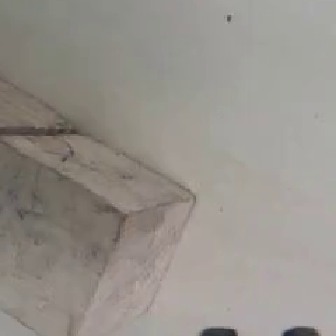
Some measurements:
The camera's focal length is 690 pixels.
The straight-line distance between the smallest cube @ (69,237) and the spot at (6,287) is 2.3 cm.
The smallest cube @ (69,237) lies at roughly 16.6 cm from the camera.
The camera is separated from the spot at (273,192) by 18.5 cm.
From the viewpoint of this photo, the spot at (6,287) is 17.5 cm away.
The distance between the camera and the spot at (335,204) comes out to 17.7 cm.
